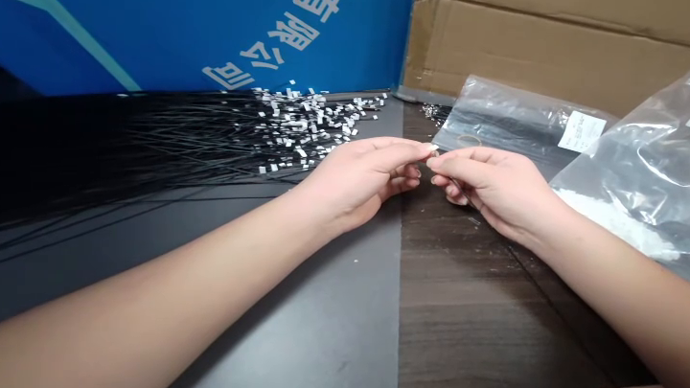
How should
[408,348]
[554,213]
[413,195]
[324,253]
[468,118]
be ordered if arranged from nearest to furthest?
[554,213] → [408,348] → [324,253] → [413,195] → [468,118]

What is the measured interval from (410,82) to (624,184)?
0.329m

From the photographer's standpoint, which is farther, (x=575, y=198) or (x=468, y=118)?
(x=468, y=118)

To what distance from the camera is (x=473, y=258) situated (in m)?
0.274

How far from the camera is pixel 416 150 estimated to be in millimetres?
258

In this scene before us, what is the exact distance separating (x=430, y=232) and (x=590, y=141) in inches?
10.65

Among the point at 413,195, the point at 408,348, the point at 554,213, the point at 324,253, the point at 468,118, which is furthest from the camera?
the point at 468,118

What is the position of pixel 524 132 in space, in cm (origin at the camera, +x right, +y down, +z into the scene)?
(23.5, -10.8, 35.5)

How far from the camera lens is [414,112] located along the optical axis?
439mm

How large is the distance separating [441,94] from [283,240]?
0.345 metres

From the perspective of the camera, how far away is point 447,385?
0.218m

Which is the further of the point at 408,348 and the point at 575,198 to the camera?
the point at 575,198

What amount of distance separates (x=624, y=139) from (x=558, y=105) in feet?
0.338

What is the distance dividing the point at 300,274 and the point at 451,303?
5.06 inches

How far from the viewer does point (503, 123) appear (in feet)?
1.188

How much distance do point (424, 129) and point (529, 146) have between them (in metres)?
0.149

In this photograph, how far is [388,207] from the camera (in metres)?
0.322

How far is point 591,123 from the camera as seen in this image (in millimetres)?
328

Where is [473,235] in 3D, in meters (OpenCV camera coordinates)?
(0.126, 0.057, 0.290)

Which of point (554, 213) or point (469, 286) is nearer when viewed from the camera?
point (554, 213)

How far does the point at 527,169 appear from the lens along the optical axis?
0.748 ft

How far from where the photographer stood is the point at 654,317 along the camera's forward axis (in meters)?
0.173

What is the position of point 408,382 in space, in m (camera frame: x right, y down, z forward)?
(0.044, 0.171, 0.222)
